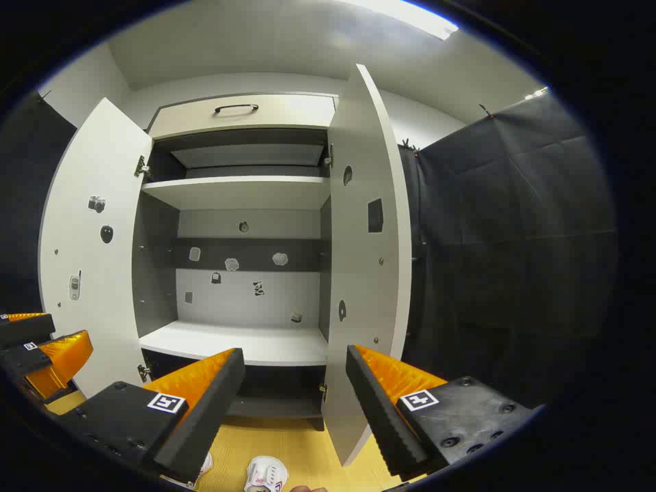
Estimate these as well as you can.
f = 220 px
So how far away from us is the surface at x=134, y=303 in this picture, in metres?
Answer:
0.350 m.
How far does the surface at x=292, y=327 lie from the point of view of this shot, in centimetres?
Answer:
65.3 cm.
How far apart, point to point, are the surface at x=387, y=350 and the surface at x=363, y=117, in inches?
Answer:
12.8 in.
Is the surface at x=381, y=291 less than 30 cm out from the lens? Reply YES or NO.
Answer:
YES.
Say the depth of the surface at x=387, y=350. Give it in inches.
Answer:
7.5 in.
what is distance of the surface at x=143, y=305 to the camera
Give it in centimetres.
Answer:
39.0 cm.
